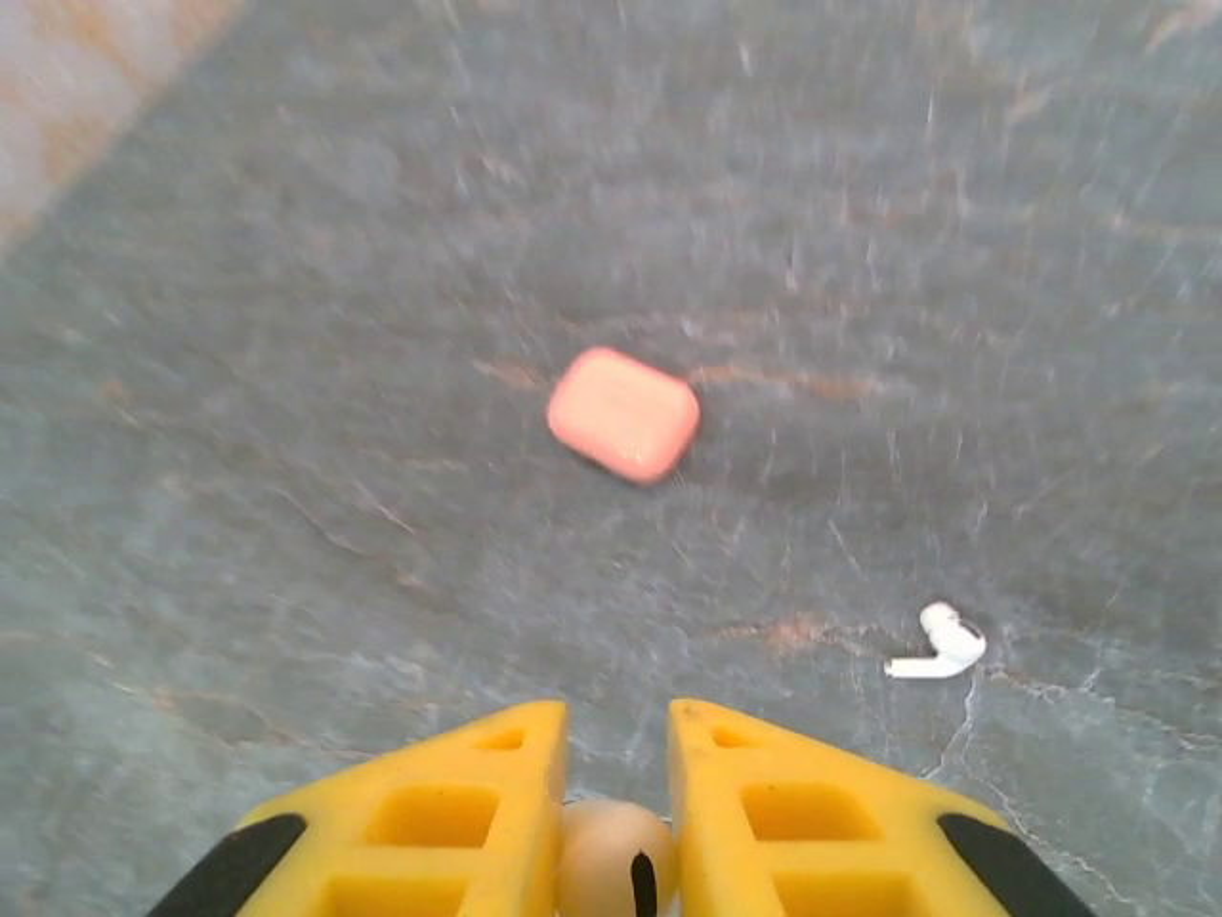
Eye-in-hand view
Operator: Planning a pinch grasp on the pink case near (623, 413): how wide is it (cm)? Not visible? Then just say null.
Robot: about 6.1 cm
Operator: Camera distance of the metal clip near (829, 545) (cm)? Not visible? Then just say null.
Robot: null
